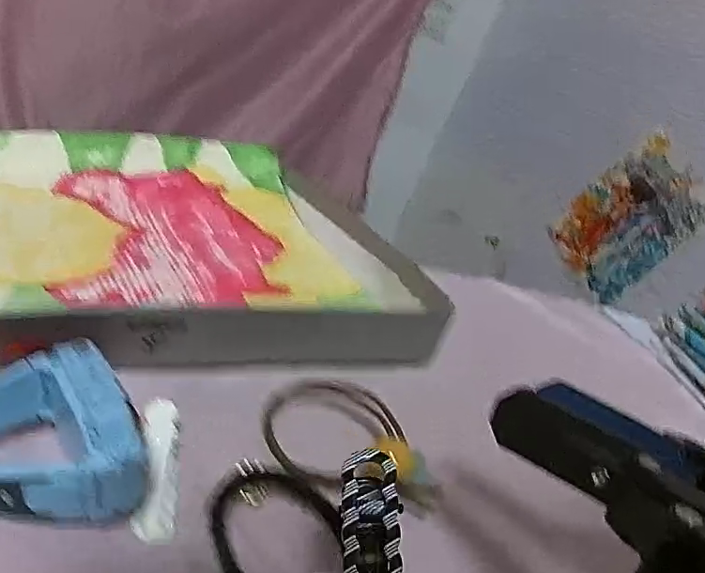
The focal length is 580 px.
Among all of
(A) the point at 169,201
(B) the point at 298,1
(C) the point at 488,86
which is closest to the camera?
(A) the point at 169,201

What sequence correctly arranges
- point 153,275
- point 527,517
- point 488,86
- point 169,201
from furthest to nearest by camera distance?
point 488,86
point 169,201
point 153,275
point 527,517

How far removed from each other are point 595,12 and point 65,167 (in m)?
1.288

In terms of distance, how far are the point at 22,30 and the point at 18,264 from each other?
3.559 ft

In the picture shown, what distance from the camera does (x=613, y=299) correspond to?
3.582ft

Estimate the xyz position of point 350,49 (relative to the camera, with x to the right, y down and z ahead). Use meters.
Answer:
(-0.009, -0.598, 1.357)

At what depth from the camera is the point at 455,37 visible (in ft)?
4.865

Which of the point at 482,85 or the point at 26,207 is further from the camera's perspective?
the point at 482,85

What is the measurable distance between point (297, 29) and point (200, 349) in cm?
122.8

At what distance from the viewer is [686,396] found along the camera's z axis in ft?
1.537

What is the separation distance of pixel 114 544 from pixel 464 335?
10.85 inches

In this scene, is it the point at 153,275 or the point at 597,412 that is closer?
the point at 597,412

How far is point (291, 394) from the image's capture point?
249 mm

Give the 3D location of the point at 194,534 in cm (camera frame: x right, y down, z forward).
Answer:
(-5.1, 7.6, 16.4)

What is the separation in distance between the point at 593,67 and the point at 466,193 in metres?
0.492

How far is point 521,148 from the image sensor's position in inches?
54.41

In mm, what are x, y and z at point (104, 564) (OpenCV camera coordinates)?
(-73, 76, 142)

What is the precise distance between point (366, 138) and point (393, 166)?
5.69 inches

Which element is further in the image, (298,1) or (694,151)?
(298,1)

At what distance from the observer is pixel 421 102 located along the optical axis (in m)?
1.545

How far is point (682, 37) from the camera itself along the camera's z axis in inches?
39.55

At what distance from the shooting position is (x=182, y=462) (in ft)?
0.624

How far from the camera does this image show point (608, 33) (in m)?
1.180
